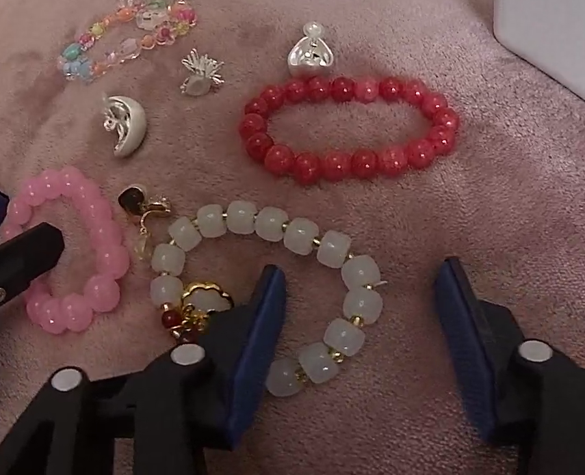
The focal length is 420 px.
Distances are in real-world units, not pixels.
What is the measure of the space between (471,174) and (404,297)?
47 mm

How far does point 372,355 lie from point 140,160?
0.107m

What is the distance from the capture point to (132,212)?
13.3 cm

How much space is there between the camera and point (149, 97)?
0.167m

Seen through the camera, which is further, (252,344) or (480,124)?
(480,124)

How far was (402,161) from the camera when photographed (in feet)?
0.414

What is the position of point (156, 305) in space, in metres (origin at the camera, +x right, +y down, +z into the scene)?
(-0.039, 0.020, 0.114)

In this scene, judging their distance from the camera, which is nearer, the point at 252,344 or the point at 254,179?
the point at 252,344

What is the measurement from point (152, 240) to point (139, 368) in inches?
1.63

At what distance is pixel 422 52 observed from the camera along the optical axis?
160 millimetres

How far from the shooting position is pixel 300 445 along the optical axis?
87mm

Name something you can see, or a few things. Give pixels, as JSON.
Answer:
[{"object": "red bead bracelet", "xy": [349, 129]}, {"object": "white bead bracelet", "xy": [254, 221]}]

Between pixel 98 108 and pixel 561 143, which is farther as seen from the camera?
pixel 98 108

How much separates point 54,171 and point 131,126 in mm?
39

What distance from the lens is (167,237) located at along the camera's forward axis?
0.128 meters

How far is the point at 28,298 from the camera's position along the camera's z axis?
12.0 cm

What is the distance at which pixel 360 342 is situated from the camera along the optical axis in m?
0.097

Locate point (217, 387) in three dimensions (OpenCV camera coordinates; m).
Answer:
(-0.015, 0.029, 0.076)
